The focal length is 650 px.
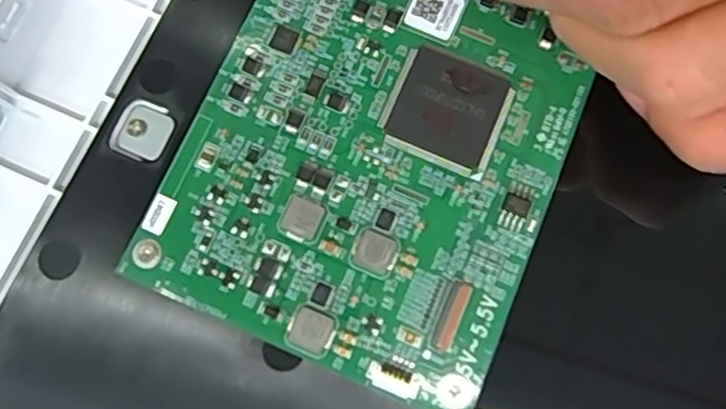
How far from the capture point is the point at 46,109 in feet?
0.458

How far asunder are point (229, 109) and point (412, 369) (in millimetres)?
61

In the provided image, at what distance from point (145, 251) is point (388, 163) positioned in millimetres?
49

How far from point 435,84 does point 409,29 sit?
0.044ft

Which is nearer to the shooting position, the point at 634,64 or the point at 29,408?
the point at 634,64

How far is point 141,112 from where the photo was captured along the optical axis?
0.442ft

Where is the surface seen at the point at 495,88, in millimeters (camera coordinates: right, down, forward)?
(27, -23, 129)

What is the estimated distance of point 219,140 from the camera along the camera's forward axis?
0.417 ft

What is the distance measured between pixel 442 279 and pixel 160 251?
53 mm

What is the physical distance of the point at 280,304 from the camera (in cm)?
12.2

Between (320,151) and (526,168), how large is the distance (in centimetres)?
4.1

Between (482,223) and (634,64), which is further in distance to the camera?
(482,223)

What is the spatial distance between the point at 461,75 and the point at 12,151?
3.76 inches

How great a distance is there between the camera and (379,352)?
0.399 ft

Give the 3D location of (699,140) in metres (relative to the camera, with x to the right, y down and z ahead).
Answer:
(0.059, -0.011, 0.112)

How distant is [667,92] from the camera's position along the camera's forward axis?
99 millimetres

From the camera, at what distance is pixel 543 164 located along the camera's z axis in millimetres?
128

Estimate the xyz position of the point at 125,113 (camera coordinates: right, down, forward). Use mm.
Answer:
(-49, -19, 134)

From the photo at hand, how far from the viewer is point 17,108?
0.451 ft

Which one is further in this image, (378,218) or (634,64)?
(378,218)

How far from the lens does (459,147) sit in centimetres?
12.7
